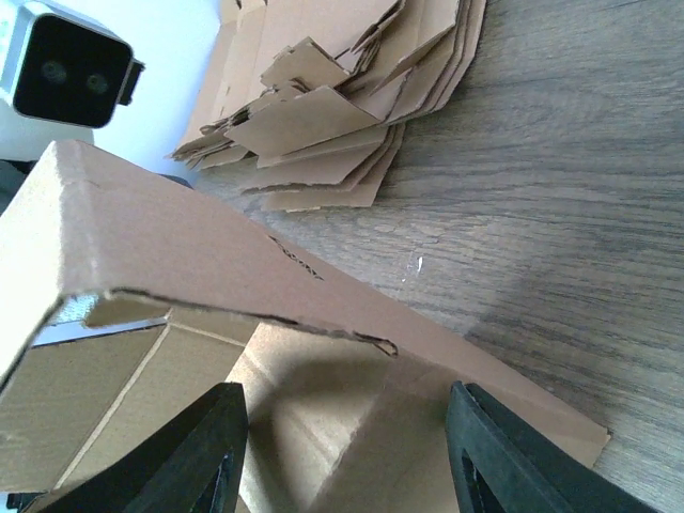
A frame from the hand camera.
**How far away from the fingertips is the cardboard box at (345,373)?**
0.8 cm

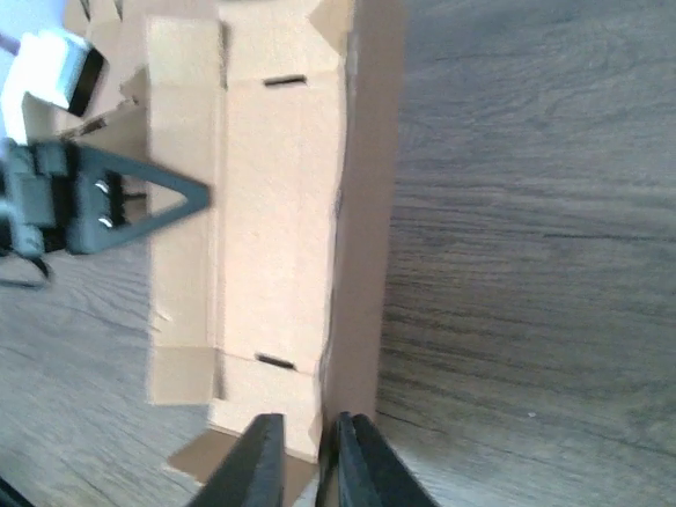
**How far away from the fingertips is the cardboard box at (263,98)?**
21.9 cm

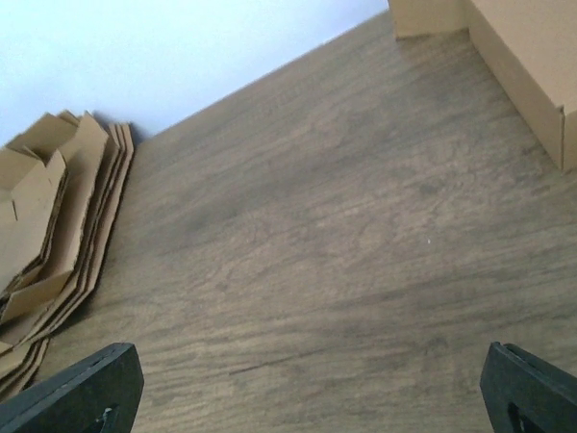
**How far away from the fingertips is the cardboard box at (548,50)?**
24.4 cm

